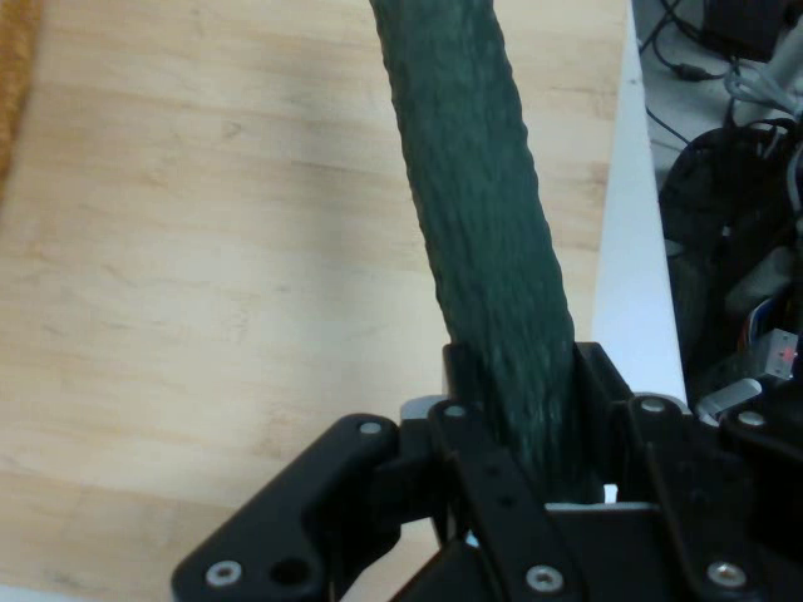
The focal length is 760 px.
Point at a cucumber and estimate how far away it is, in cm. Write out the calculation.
Position in the image: (483, 225)
Opposite edges: (429, 262), (550, 233)
Size in pixels = √((550 − 429)² + (262 − 233)²) = 124 px
Real size ≈ 3.2 cm
Distance = focal length × real size / size in pixels = 760 × 3.2 / 124 = 19.6 cm
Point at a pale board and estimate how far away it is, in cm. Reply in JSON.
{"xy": [190, 251], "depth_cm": 36.6}
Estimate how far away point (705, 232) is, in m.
0.83
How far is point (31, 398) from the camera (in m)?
0.34
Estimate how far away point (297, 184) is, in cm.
37.8
